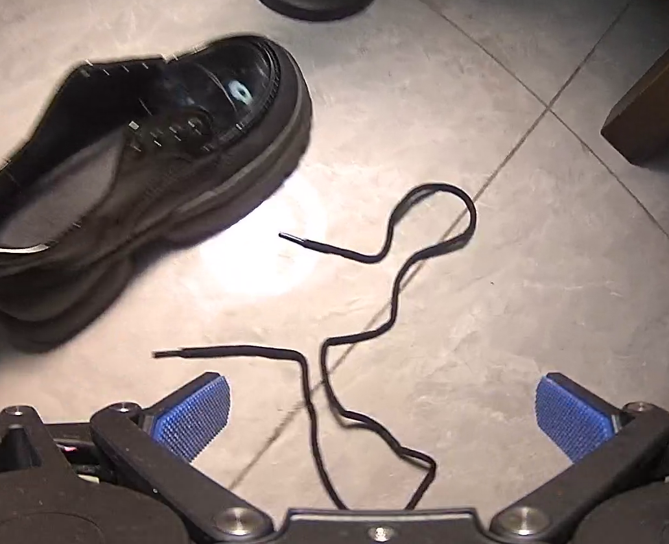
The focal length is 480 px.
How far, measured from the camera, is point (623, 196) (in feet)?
1.260

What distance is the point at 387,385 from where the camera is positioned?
1.024ft

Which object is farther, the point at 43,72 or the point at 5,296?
the point at 43,72

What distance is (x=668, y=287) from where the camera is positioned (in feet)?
1.221

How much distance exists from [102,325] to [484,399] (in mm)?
264

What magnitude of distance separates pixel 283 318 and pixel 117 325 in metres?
0.110

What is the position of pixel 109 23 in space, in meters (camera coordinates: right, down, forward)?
(-0.192, -0.205, 0.336)

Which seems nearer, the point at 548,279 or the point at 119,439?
the point at 119,439

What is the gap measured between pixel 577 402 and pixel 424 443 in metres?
0.220

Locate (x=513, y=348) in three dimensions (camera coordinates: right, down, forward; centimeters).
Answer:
(12.9, 5.6, 33.3)

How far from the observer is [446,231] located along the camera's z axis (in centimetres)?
34.4

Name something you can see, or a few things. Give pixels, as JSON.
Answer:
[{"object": "lace", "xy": [394, 284]}, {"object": "shoe", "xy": [133, 181]}]

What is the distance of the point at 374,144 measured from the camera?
350 millimetres

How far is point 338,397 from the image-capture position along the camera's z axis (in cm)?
30.5

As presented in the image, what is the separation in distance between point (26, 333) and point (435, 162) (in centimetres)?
31.8

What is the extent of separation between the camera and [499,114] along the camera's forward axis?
37.7 centimetres

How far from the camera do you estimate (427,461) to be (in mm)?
305

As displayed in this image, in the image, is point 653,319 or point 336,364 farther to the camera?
point 653,319
